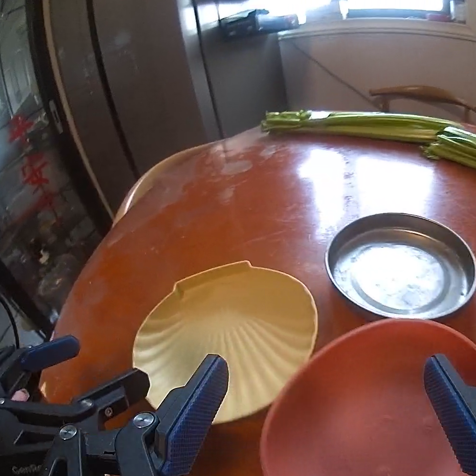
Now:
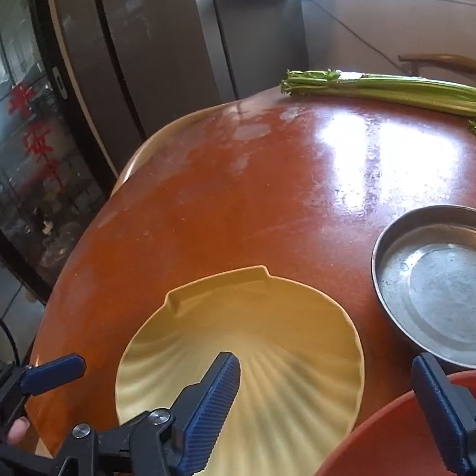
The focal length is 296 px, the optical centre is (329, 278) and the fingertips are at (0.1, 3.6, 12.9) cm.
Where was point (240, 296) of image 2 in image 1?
[229, 284]
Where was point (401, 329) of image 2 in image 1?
[350, 300]
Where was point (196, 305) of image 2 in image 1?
[196, 293]
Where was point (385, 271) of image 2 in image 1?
[338, 263]
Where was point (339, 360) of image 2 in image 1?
[300, 320]
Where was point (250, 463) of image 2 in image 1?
[235, 395]
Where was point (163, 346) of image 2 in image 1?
[170, 323]
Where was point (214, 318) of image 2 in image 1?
[209, 301]
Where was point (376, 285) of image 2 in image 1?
[330, 272]
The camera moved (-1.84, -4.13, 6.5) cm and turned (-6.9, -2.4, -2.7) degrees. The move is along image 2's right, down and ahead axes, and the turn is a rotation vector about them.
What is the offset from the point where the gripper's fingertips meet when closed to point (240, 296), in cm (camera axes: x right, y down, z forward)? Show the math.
Match in image 1: (229, 284)
Lens distortion: small
Without the rotation = (229, 284) rotated by (6.9, 2.4, 2.7) degrees = (243, 244)
Shift in y = 244 - 296 = -52 px
Pixels from centre = 244 - 278 = -34 px
Depth = (focal length * move down - pixels from centre * move ahead) / shift = (296 * (-4.13) - (-34) * 6.5) / (-52) = (-1222.48 - (-221)) / (-52) = -1001.48 / (-52) = 19.3 cm
Right of the camera = (x - centre x) * depth / focal length = (240 - 329) * 19.3 / 296 = -5.8 cm
Down from the camera = (y - centre y) * depth / focal length = (296 - 278) * 19.3 / 296 = 1.2 cm
From the fingertips = (right, down, depth) - fingertips = (-5.8, 1.2, 19.3) - (0.1, 3.6, 12.9) = (-5.9, -2.4, 6.4) cm
If I closed now, would that point be between the fingertips? no
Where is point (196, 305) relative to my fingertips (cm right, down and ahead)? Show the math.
Match in image 1: (196, 293)
Lens distortion: large, but it has little effect on this depth
Without the rotation = (196, 293) rotated by (6.9, 2.4, 2.7) degrees = (211, 251)
Shift in y = 251 - 305 = -54 px
Pixels from centre = 251 - 278 = -27 px
Depth = (focal length * move down - pixels from centre * move ahead) / shift = (296 * (-4.13) - (-27) * 6.5) / (-54) = (-1222.48 - (-175.5)) / (-54) = -1046.98 / (-54) = 19.4 cm
Right of the camera ~ -9.3 cm
Down from the camera ~ 1.9 cm
From the fingertips = (right, down, depth) - fingertips = (-9.3, 1.9, 19.4) - (0.1, 3.6, 12.9) = (-9.4, -1.7, 6.5) cm
If I closed now, would that point be between the fingertips? no
